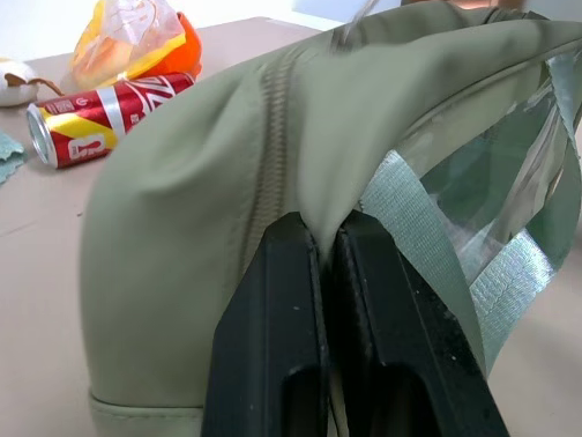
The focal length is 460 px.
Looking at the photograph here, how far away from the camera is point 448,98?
116mm

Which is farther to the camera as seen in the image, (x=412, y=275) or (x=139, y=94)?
(x=139, y=94)

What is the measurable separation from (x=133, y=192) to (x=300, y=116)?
0.042m

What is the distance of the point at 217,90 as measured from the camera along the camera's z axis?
0.111 m

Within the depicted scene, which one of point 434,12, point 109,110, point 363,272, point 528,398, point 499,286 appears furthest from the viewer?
point 109,110

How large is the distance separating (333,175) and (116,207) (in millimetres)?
52

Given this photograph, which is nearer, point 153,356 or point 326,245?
point 326,245

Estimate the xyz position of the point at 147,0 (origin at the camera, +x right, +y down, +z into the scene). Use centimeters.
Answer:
(-12.3, -18.7, 37.8)

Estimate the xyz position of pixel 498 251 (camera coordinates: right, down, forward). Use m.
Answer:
(0.080, 0.013, 0.177)

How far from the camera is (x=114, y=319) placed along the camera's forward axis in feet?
0.369

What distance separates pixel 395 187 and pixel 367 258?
0.036 metres

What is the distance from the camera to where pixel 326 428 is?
6.4 cm

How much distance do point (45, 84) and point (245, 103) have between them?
17.33 inches

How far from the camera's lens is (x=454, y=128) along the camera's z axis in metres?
0.128

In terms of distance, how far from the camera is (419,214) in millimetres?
108

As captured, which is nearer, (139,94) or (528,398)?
(528,398)

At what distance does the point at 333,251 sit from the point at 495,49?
84mm

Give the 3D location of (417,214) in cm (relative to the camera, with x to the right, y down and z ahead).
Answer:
(3.0, -0.1, 10.8)

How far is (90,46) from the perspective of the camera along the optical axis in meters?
0.428

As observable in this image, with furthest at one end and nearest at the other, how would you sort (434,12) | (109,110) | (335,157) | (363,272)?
(109,110) → (434,12) → (335,157) → (363,272)

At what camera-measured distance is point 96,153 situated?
1.201 feet

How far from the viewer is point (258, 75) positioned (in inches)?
4.26
